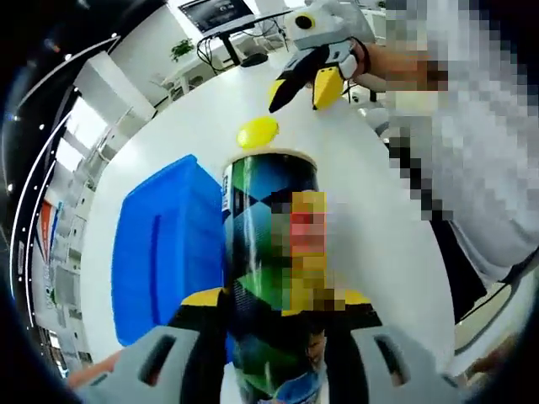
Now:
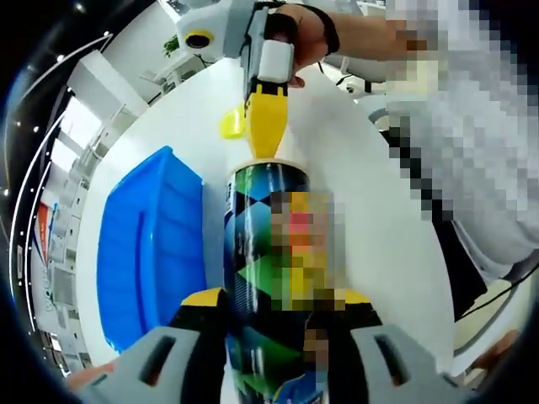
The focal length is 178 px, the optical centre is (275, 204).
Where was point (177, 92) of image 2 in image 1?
[189, 98]
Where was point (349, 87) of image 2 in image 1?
[354, 97]
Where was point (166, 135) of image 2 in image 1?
[181, 142]
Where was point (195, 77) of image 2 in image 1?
[207, 83]
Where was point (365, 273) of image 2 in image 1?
[373, 273]
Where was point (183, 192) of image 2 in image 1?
[206, 199]
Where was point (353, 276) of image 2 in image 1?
[363, 276]
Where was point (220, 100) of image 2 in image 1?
[234, 110]
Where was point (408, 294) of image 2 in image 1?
[412, 292]
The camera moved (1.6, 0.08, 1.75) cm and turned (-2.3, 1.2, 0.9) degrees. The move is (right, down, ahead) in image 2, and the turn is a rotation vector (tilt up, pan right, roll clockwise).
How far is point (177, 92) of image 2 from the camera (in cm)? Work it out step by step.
Same point in image 1: (189, 98)
Lens distortion: too large to triangulate
Depth ≈ 46.3 cm
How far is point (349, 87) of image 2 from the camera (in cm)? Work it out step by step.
Same point in image 1: (354, 97)
Lens distortion: too large to triangulate
Depth ≈ 120.4 cm
